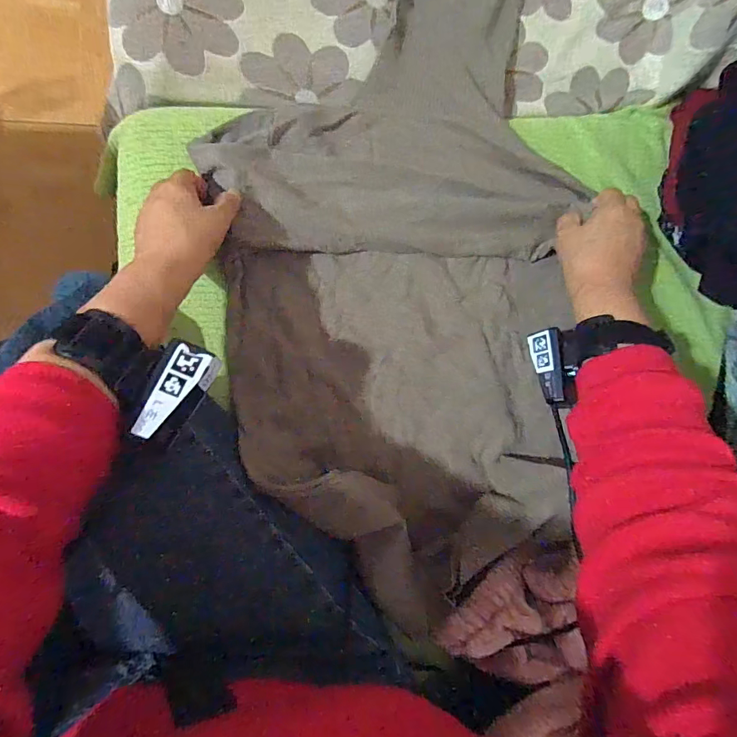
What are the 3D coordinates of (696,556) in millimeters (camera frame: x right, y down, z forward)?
(179, 102, 263)

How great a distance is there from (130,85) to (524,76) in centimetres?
41.0

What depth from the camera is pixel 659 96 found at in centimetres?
47.9

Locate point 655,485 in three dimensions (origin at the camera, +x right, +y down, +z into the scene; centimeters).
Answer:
(18.4, 7.4, 30.4)

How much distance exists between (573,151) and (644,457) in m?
0.339

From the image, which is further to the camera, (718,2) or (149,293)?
(718,2)

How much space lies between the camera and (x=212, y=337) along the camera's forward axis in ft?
1.332

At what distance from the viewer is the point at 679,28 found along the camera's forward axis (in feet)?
1.451

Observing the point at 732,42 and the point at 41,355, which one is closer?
the point at 41,355

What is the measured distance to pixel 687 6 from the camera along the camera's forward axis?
44.7 centimetres

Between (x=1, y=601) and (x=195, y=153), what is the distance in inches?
13.58

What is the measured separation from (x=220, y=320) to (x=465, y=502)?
29.7 cm

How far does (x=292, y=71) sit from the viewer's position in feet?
1.366

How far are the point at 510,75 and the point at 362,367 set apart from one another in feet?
1.145

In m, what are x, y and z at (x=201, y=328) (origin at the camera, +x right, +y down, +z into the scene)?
(-0.156, -0.039, 0.403)

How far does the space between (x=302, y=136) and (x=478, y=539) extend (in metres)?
0.419

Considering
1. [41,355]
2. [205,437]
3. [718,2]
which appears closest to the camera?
[41,355]

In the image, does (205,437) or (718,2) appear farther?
(718,2)

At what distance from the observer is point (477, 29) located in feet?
1.435

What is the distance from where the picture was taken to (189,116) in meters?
0.402

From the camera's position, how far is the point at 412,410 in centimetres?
45.4

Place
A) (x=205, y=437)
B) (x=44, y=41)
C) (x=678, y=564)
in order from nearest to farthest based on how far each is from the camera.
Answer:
(x=678, y=564) → (x=205, y=437) → (x=44, y=41)

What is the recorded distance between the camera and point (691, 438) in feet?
0.980
